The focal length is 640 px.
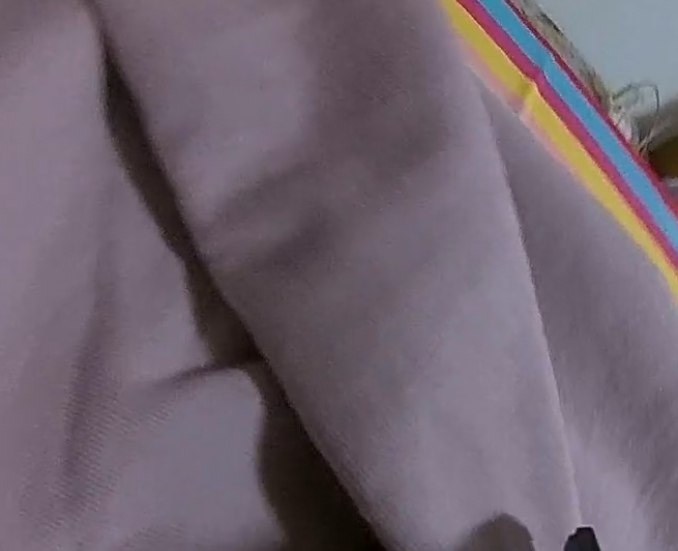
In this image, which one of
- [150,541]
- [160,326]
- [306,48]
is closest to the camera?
[150,541]

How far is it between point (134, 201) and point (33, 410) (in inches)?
1.85

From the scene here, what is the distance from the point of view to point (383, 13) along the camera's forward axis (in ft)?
0.45

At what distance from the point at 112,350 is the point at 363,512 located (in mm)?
53

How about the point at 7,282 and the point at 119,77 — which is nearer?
the point at 7,282

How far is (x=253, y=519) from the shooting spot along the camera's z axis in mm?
102

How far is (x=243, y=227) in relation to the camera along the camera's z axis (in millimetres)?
126

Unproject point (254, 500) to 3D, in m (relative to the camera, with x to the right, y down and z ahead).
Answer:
(-0.016, 0.037, 0.104)

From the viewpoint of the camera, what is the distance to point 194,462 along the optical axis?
0.10 metres

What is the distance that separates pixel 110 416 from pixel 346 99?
0.258ft

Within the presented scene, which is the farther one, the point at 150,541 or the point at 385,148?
the point at 385,148

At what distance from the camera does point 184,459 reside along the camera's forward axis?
0.331 ft

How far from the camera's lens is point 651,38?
1364 millimetres

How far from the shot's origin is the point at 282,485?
0.11 meters

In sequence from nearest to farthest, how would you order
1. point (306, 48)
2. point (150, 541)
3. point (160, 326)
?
point (150, 541), point (160, 326), point (306, 48)

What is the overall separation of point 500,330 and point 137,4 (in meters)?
0.11

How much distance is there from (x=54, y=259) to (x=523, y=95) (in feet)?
0.94

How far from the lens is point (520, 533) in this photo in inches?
4.31

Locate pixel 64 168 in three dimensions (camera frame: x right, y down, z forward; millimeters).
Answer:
(-51, -21, 111)

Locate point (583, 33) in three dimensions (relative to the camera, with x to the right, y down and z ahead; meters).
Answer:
(0.565, -0.624, 1.430)

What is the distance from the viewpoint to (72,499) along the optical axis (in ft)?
0.28

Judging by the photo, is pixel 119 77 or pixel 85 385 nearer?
pixel 85 385

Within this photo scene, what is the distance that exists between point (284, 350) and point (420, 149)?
4.9cm
